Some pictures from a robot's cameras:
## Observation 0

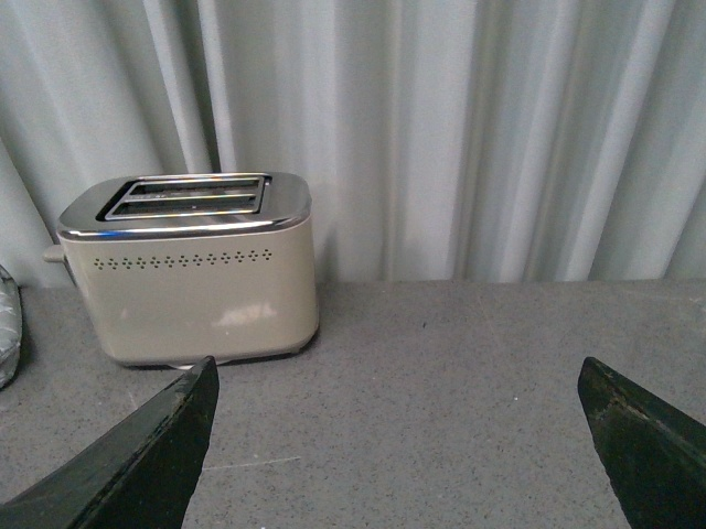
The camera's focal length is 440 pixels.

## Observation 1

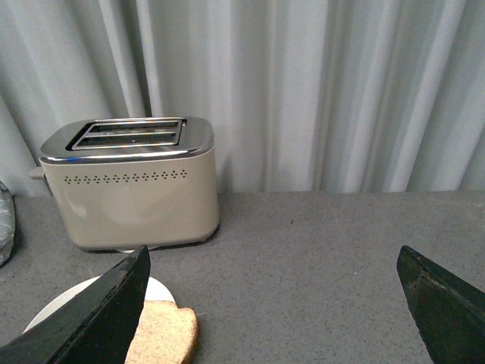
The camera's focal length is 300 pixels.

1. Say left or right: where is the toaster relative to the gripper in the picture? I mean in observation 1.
left
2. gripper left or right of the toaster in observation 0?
right
